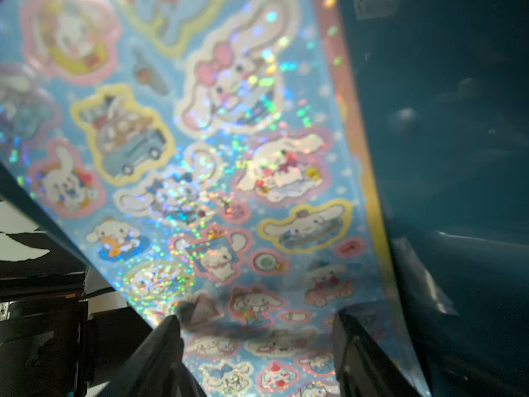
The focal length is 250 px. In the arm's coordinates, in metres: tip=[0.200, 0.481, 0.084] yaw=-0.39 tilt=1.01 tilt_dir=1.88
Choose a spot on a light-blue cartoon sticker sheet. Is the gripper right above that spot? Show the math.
Light-blue cartoon sticker sheet: at (145, 85)
Where the gripper would land: (256, 323)
Gap right in the image: about 0.021 m (measured parallel to the ground, though from here the point appears left of the landing spot)
Gap up in the image: about 0.059 m
Image right, in the arm's axes = (cos(yaw), sin(yaw)) = (cos(-0.39), sin(-0.39)) = (0.925, -0.380)
Image up, in the arm's axes = (-sin(yaw), cos(yaw)) = (0.380, 0.925)
Move = gap right * image right + gap up * image up = 0.021 * (0.925, -0.380) + 0.059 * (0.380, 0.925) = (0.042, 0.047) m
Target = tip + move = (0.200, 0.481) + (0.042, 0.047) = (0.242, 0.528) m
Distance to move = sqrt(0.042^2 + 0.047^2) = 0.063 m
Lined up (within 0.02 m)? 0.063 >= 0.02, so no
